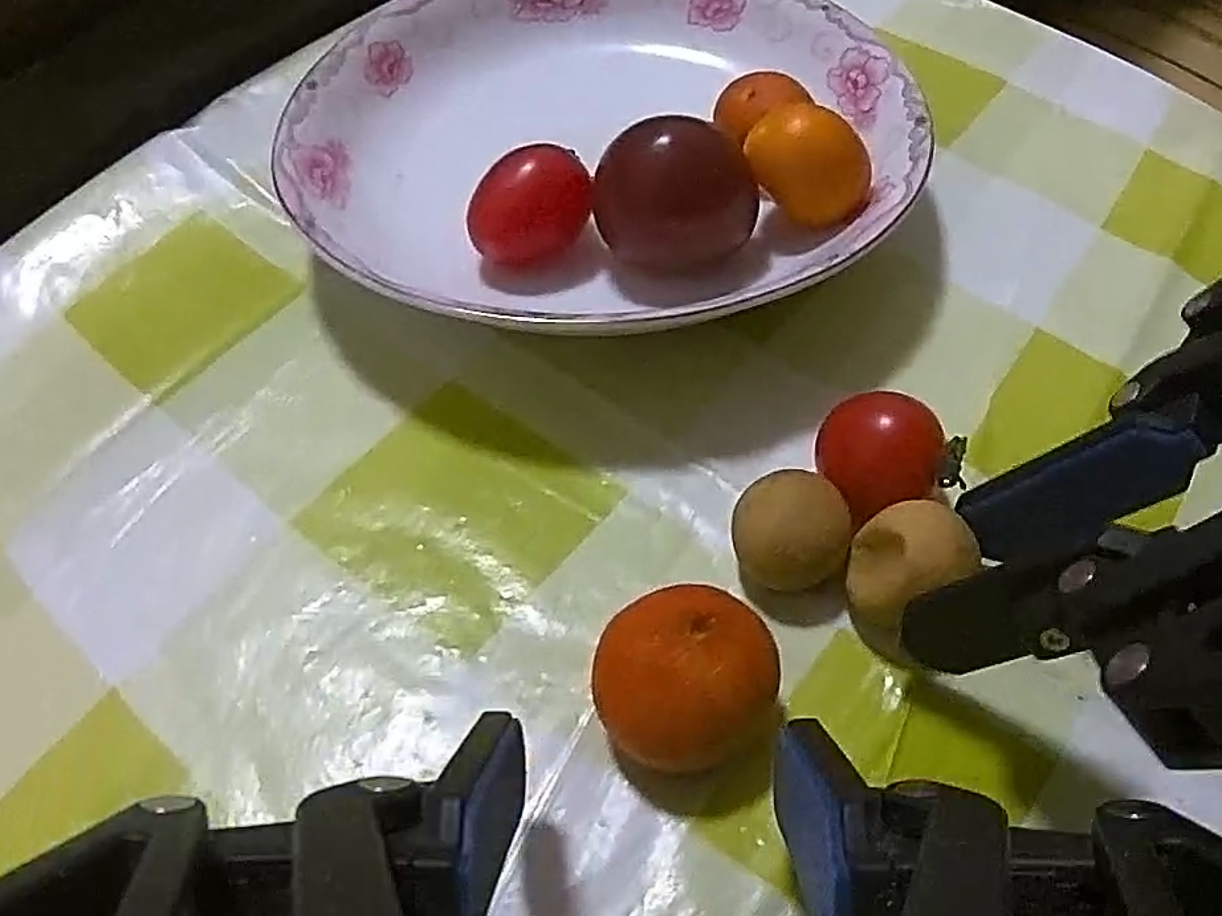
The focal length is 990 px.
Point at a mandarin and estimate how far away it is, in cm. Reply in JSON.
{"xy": [685, 674], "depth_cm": 17.0}
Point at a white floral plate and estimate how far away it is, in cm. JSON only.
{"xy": [427, 24], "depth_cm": 29.3}
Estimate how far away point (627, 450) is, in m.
0.231
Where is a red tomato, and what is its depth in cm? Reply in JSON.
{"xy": [525, 199], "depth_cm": 23.7}
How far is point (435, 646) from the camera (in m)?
0.200
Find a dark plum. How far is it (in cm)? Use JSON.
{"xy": [677, 192], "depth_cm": 22.9}
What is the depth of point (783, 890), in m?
0.173
